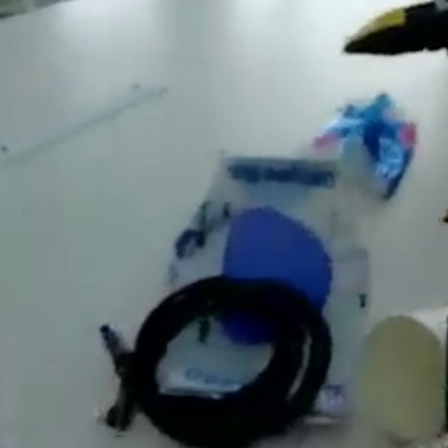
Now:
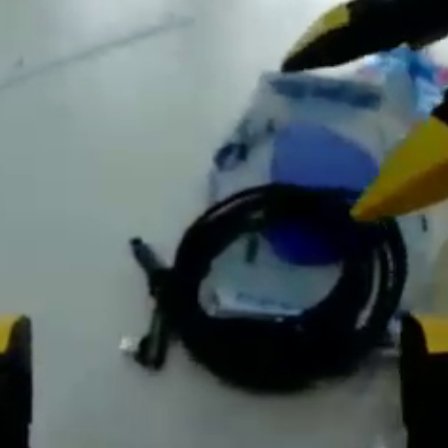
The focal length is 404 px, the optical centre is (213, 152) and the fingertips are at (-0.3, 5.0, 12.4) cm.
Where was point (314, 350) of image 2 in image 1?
[254, 415]
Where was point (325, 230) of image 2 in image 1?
[265, 315]
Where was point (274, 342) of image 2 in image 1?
[220, 410]
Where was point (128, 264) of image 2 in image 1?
[97, 348]
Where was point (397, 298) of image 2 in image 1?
[323, 375]
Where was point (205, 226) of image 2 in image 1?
[161, 316]
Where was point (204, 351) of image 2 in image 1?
[161, 419]
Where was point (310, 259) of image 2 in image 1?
[251, 340]
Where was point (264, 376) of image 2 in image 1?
[214, 438]
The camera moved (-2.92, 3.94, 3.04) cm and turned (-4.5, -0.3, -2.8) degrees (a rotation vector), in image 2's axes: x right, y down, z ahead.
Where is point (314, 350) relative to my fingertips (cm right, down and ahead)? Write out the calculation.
Match in image 1: (254, 415)
Lens distortion: too large to triangulate
Depth by eye ≈ 14.1 cm
Right of the camera ≈ 3.9 cm
Down from the camera ≈ 7.7 cm
From the fingertips = (right, down, depth) - fingertips = (3.9, 7.7, 14.1) - (-0.3, 5.0, 12.4) = (4.2, 2.7, 1.7) cm
Is that point where the fingertips would close? no
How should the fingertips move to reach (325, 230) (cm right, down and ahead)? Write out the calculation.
Match in image 1: (265, 315)
Lens distortion: large, but it mostly cancels out here
With the camera's turn undone = (265, 315) rotated by (4.5, 0.3, 2.8) degrees = (259, 282)
Disparity in x = 259 - 325 = -66 px
Pixels from centre = 259 - 213 = 46 px
Depth = (focal length × move right - pixels from centre × move ahead) / disparity = (404 × (-2.92) - 46 × 3.04) / (-66) = (-1179.68 - 139.84) / (-66) = -1319.52 / (-66) = 20.0 cm
Right of the camera ≈ 5.8 cm
Down from the camera ≈ 4.0 cm
From the fingertips = (right, down, depth) - fingertips = (5.8, 4.0, 20.0) - (-0.3, 5.0, 12.4) = (6.1, -1.0, 7.6) cm
Is that point where the fingertips would close? no
